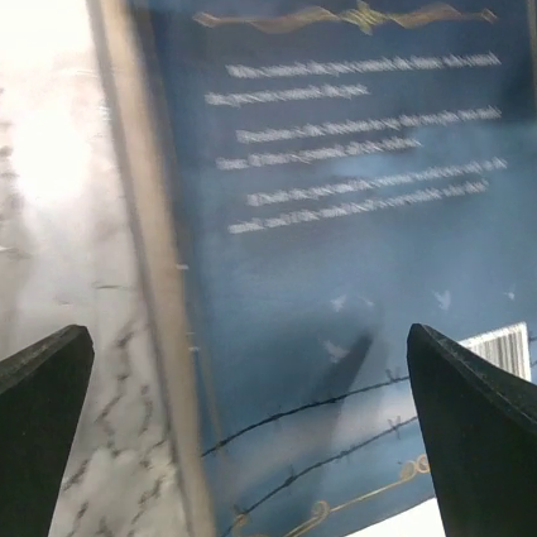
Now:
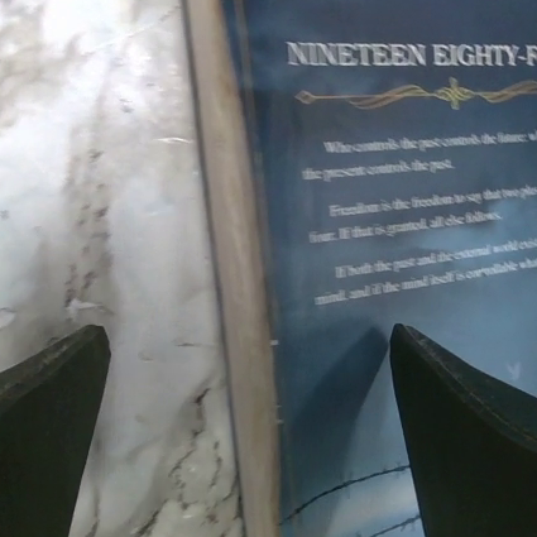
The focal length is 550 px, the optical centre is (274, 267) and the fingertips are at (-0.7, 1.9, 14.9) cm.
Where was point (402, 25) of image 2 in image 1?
out of view
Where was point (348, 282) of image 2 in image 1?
[263, 210]
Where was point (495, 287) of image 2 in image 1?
[419, 215]
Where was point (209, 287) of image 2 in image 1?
[125, 227]
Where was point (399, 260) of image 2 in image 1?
[317, 188]
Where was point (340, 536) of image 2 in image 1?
[272, 470]
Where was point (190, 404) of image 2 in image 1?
[114, 349]
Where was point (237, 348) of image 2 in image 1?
[159, 289]
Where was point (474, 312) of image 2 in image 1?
[399, 242]
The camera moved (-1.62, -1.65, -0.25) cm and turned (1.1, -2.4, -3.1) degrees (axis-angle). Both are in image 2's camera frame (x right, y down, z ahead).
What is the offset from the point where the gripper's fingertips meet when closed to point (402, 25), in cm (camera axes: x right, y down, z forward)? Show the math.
In image 1: out of view, so can't triangulate
Depth by eye ~ 15.1 cm
Right of the camera = (x - centre x) * depth / focal length = (402 - 274) * 15.1 / 550 = 3.5 cm
Down from the camera = (y - centre y) * depth / focal length = (25 - 267) * 15.1 / 550 = -6.6 cm
Offset = (right, down, depth) - fingertips = (3.5, -6.6, 15.1) - (-0.7, 1.9, 14.9) = (4.2, -8.5, 0.2) cm
If I closed now, would that point be between the fingertips? no
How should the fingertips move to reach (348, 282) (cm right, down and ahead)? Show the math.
In image 1: (263, 210)
Lens distortion: small
Without the rotation = (263, 210) rotated by (-1.1, 2.4, 3.1) degrees = (289, 221)
Parallax in y = 221 - 282 = -61 px
Pixels from centre = 221 - 267 = -46 px
Depth = (focal length * move down - pixels from centre * move ahead) / parallax = (550 * (-1.65) - (-46) * (-0.25)) / (-61) = (-907.5 - 11.5) / (-61) = -919 / (-61) = 15.1 cm
Right of the camera = (x - centre x) * depth / focal length = (348 - 274) * 15.1 / 550 = 2.0 cm
Down from the camera = (y - centre y) * depth / focal length = (282 - 267) * 15.1 / 550 = 0.4 cm
Offset = (right, down, depth) - fingertips = (2.0, 0.4, 15.1) - (-0.7, 1.9, 14.9) = (2.7, -1.5, 0.2) cm
If I closed now, would that point be between the fingertips? maybe
